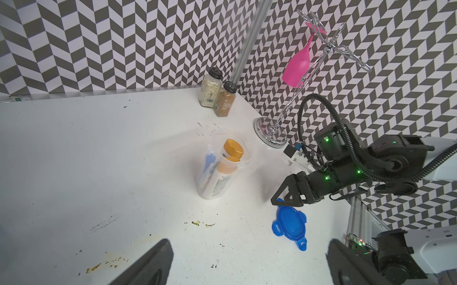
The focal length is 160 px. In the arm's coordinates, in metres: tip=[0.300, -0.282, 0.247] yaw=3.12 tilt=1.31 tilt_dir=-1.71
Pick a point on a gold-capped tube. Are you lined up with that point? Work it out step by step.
Gold-capped tube: at (231, 149)
Where the gripper would land if it went straight down: below the image
Gap right in the image ≈ 0.026 m
Gap up in the image ≈ 0.192 m
Image right, in the arm's axes = (cos(yaw), sin(yaw)) = (cos(3.12), sin(3.12)) = (-1.000, 0.022)
Image up, in the arm's axes = (-sin(yaw), cos(yaw)) = (-0.022, -1.000)
Move = gap right * image right + gap up * image up = 0.026 * (-1.000, 0.022) + 0.192 * (-0.022, -1.000) = (-0.030, -0.191) m
New position = tip + move = (0.300, -0.282) + (-0.030, -0.191) = (0.270, -0.473) m
Distance to move = sqrt((-0.030)^2 + (-0.191)^2) = 0.193 m
Lined up (within 0.02 m)? 0.193 >= 0.02, so no
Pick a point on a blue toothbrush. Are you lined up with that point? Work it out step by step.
Blue toothbrush: at (210, 160)
Where the gripper would land if it went straight down: below the image
Gap right in the image ≈ -0.008 m
Gap up in the image ≈ 0.171 m
Image right, in the arm's axes = (cos(yaw), sin(yaw)) = (cos(3.12), sin(3.12)) = (-1.000, 0.022)
Image up, in the arm's axes = (-sin(yaw), cos(yaw)) = (-0.022, -1.000)
Move = gap right * image right + gap up * image up = -0.008 * (-1.000, 0.022) + 0.171 * (-0.022, -1.000) = (0.004, -0.171) m
New position = tip + move = (0.300, -0.282) + (0.004, -0.171) = (0.304, -0.453) m
Distance to move = sqrt(0.004^2 + (-0.171)^2) = 0.171 m
Lined up (within 0.02 m)? 0.171 >= 0.02, so no
